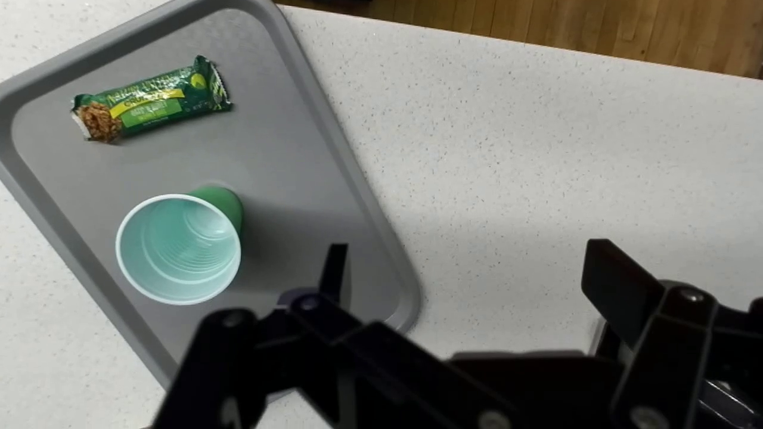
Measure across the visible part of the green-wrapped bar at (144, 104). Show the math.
Physical size ≈ 13.4 cm
Opposite edges: (78, 126), (222, 80)
Apparent size = √((222 − 78)² + (126 − 80)²) = 151 px
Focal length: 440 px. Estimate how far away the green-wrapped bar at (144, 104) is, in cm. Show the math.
Distance = focal length × physical size ÷ apparent size = 440 × 13.4 ÷ 151 = 39.0 cm
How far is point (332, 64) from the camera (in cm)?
43.5
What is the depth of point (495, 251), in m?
0.516
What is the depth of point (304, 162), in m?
0.455
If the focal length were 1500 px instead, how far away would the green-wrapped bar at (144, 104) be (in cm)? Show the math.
Distance = focal length × physical size ÷ apparent size = 1500 × 13.4 ÷ 151 = 133.1 cm
